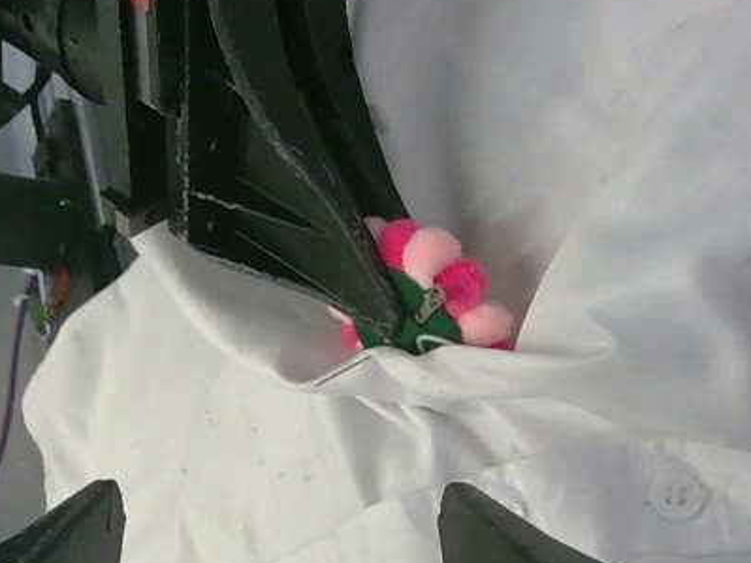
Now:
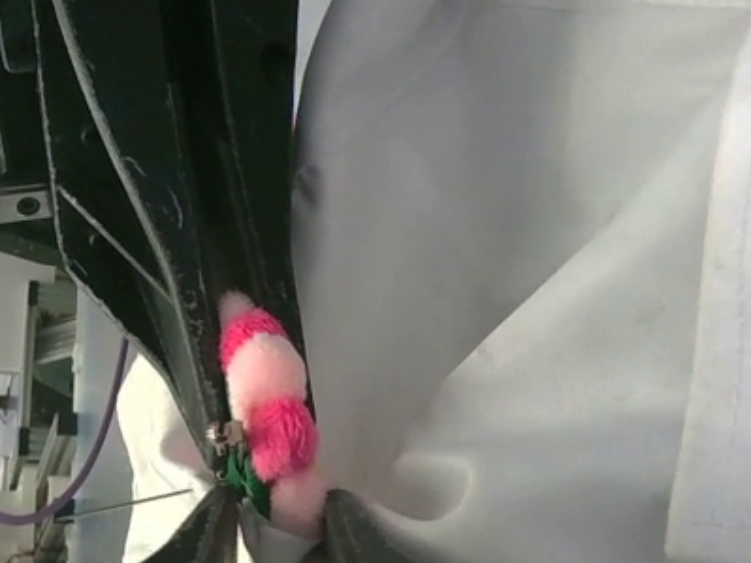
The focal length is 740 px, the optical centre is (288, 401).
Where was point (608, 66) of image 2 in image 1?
[491, 69]
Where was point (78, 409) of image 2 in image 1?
out of view
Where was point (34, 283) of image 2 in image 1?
out of view
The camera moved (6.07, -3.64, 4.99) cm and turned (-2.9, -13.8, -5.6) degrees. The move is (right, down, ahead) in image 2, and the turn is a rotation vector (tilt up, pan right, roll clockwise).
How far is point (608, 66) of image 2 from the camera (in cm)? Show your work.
Same point in image 1: (491, 69)
Lens distortion: small
Corrected for the turn = (491, 69) rotated by (2.9, 13.8, 5.6) degrees = (749, 16)
Shift in x = 749 - 608 = 141 px
Pixels from centre = 749 - 288 = 461 px
Depth = (focal length · move right - pixels from centre · move ahead) / shift = (740 · 6.07 - 461 · 4.99) / 141 = (4491.8 - 2300.39) / 141 = 2191.41 / 141 = 15.5 cm
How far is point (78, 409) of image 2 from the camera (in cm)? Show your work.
Same point in image 1: out of view, so can't triangulate
Estimated depth ≈ 91.2 cm
